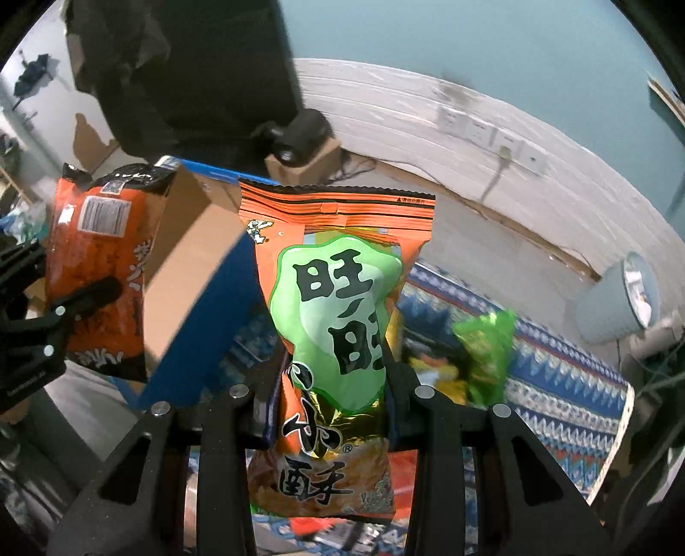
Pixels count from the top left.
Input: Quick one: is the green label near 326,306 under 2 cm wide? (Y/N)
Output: N.
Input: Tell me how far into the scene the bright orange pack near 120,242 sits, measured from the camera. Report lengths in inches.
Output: Approx. 4.9 in.
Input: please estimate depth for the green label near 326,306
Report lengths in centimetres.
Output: Approx. 8.0 cm.
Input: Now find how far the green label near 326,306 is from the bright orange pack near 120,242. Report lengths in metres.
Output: Approx. 0.140 m.
